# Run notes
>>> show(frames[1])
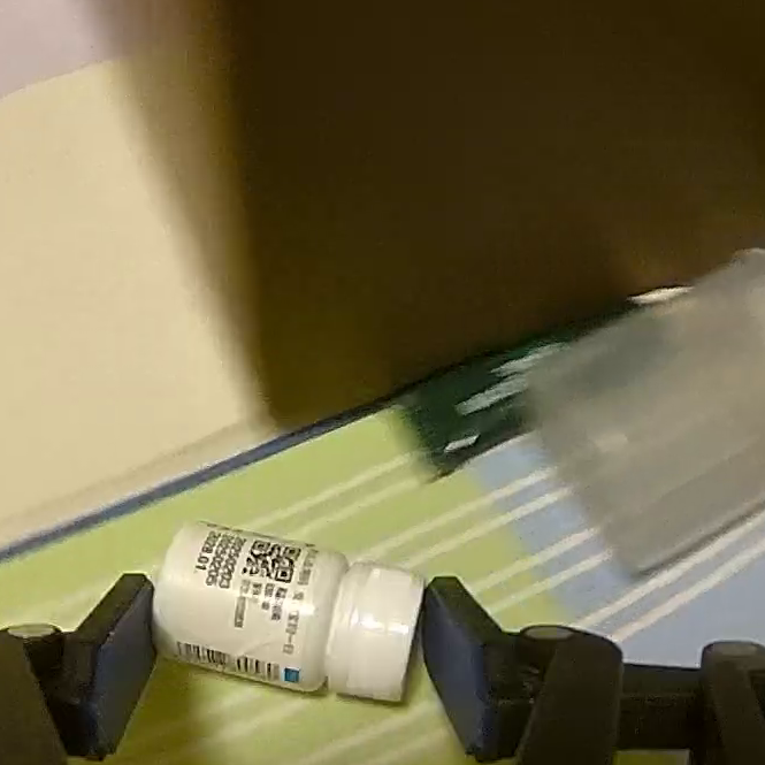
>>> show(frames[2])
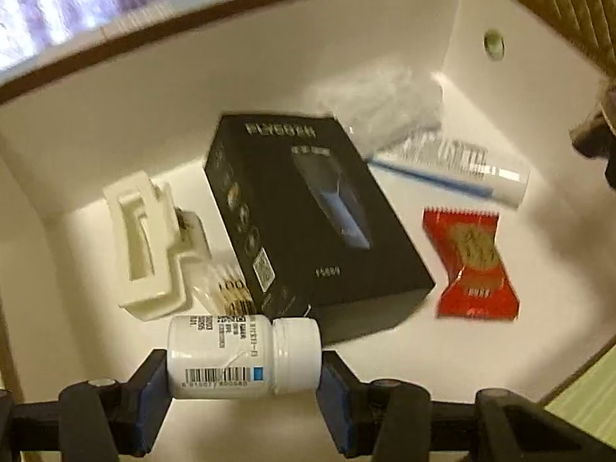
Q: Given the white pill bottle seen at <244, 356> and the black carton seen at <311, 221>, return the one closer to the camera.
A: white pill bottle
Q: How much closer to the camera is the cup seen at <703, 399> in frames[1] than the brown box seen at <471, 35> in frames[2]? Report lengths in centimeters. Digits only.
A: 16.0
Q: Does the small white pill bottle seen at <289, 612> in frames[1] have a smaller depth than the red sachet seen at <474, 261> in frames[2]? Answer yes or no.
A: yes
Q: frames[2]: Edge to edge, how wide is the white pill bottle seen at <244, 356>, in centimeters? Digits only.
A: 2.5
